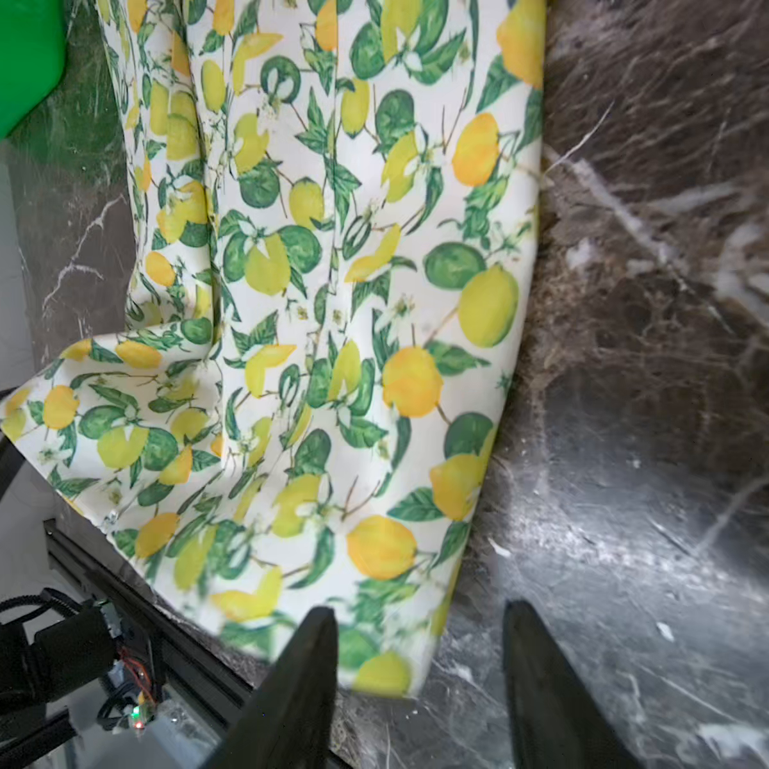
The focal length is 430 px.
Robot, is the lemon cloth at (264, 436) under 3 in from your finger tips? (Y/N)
N

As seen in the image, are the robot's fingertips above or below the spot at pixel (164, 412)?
below

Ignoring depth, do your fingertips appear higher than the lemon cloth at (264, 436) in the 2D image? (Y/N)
N

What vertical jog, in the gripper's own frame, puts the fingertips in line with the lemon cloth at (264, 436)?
down by 1.4 in

